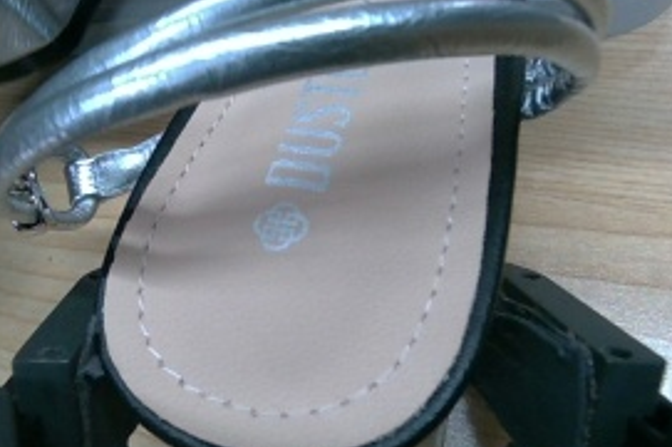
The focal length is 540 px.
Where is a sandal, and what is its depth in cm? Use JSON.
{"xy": [301, 266], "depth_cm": 6.9}
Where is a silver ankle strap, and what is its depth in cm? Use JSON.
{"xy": [246, 38], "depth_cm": 4.8}
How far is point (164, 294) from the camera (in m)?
0.072
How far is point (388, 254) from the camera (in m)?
0.066
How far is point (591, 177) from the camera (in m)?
0.119
